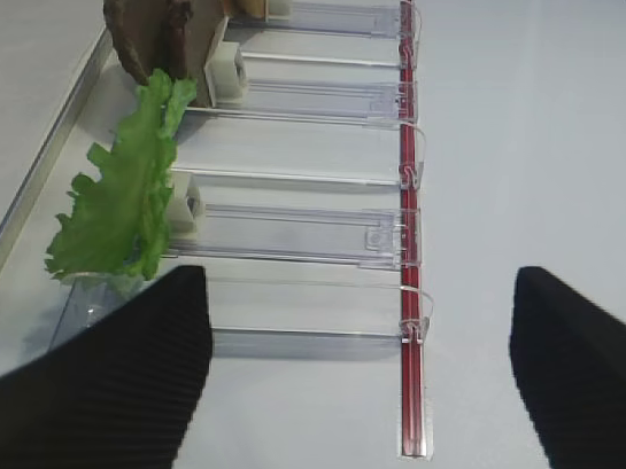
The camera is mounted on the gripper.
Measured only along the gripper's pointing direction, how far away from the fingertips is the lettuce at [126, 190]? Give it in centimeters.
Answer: About 13.5 cm.
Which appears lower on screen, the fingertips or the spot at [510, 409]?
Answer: The spot at [510, 409].
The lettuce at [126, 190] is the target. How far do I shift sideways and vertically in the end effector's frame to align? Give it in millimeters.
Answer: 108 mm left, then 32 mm down.
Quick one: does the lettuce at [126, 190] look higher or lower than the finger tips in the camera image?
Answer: Higher.
